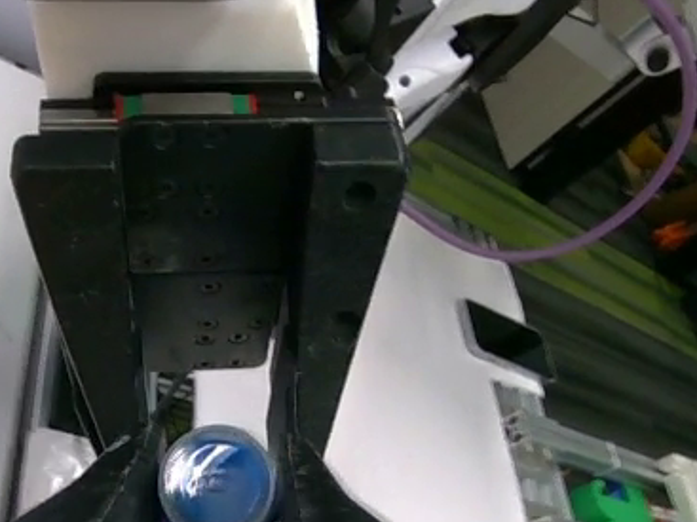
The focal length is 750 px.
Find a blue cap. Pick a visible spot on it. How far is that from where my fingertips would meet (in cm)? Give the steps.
Where the fingertips would meet: at (218, 447), depth ~ 14.9 cm
Blue cap: at (217, 471), depth ~ 11.0 cm
Ahead = object depth - fingertip depth = 11.0 - 14.9 = -3.9 cm
Right of the fingertips ~ 0.1 cm
Down from the fingertips ~ -0.1 cm
Straight-line distance = sqrt(ahead**2 + right**2 + down**2) = sqrt((-3.9)**2 + 0.1**2 + (-0.1)**2) = 3.9 cm
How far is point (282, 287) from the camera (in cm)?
20.2
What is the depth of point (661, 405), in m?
3.445
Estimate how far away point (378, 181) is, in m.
0.156
